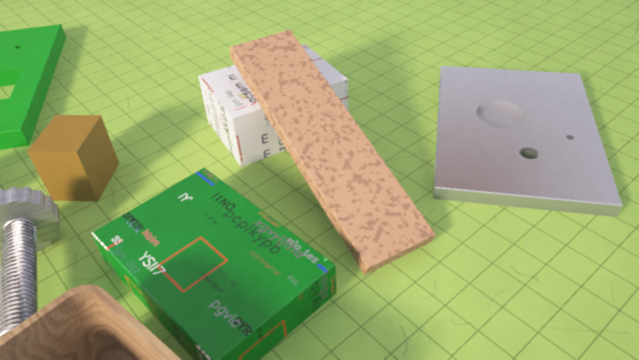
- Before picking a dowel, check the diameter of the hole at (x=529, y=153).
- about 1.1 centimeters
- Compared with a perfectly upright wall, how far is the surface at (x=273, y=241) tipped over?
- about 90°
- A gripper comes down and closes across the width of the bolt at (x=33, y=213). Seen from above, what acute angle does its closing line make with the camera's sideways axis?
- about 20°
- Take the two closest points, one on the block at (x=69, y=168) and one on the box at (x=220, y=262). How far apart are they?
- about 4.7 centimeters
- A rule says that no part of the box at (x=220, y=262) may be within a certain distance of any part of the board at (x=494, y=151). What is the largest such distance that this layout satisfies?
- about 8.8 centimeters
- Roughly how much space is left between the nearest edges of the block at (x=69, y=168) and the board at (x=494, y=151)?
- about 20.1 centimeters
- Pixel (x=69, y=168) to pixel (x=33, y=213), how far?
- about 3.7 centimeters
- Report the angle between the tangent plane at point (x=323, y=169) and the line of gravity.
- about 72°
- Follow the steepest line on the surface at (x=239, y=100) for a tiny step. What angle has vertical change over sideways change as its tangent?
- about 0°
